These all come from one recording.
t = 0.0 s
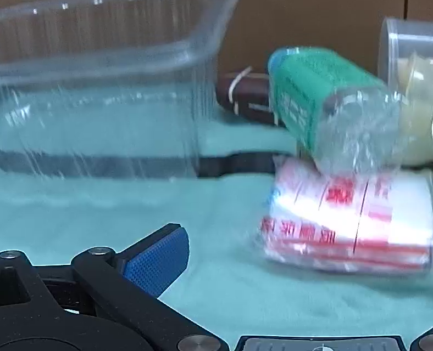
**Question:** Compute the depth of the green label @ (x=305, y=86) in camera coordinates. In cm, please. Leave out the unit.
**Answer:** 24.2

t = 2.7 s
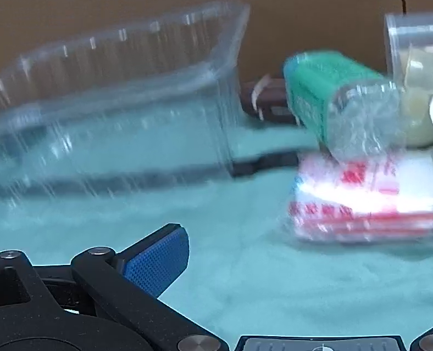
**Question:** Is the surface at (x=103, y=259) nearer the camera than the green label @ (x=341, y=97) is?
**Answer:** Yep

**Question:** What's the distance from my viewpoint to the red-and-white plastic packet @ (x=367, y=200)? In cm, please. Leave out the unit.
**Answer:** 23.8

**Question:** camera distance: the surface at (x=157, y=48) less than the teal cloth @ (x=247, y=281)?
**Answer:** Nope

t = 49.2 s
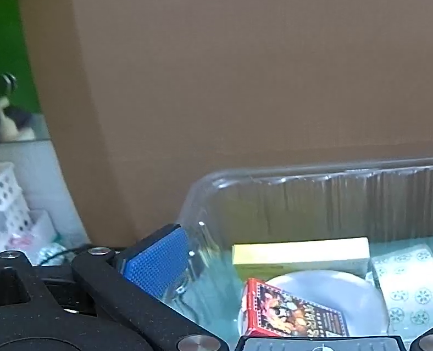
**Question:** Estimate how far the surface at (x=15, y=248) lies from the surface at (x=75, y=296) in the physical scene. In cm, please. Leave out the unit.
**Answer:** 42.8

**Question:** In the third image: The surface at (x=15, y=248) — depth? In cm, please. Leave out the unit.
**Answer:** 46.2

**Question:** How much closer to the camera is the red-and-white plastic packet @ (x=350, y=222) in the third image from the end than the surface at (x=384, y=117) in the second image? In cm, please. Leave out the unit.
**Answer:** 4.2

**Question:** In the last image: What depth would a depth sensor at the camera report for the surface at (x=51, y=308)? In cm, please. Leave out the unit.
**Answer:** 7.7

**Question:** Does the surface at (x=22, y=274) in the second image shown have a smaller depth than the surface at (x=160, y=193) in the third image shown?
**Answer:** Yep

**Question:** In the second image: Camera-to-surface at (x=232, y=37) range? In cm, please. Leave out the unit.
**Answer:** 32.2

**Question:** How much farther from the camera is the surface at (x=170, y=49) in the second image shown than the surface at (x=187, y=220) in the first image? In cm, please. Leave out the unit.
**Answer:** 17.2

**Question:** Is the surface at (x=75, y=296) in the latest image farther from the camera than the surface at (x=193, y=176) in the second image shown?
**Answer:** Nope

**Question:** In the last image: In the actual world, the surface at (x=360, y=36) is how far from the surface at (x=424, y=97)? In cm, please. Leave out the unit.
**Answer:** 8.5

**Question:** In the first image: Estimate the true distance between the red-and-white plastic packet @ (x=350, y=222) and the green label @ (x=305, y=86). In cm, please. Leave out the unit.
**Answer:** 8.8

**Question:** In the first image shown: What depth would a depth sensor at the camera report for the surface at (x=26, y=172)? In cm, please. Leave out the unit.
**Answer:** 34.3

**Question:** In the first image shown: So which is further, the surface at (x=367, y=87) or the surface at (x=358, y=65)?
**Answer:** surface at (x=358, y=65)

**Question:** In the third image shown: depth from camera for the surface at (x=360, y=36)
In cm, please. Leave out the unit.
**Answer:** 33.0

